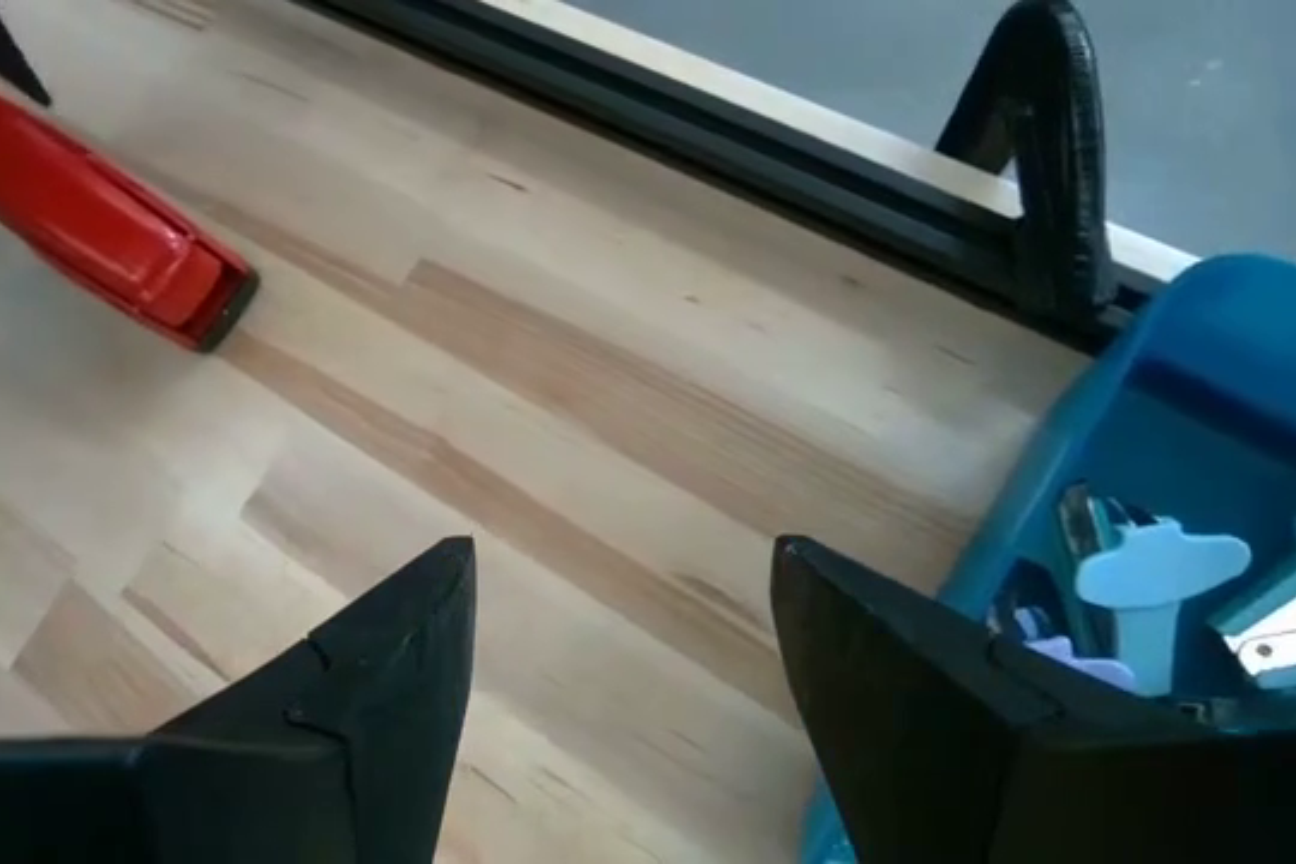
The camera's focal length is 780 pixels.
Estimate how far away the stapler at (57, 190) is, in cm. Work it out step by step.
True size: about 3.8 cm
Edge pixels: (24, 239), (86, 148)
Size in pixels = sqrt((86 - 24)^2 + (239 - 148)^2) = 110 px
Depth = focal length * true size / size in pixels = 780 * 3.8 / 110 = 26.9 cm
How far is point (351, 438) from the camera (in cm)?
27.3
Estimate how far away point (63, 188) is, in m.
0.259
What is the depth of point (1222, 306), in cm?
18.0
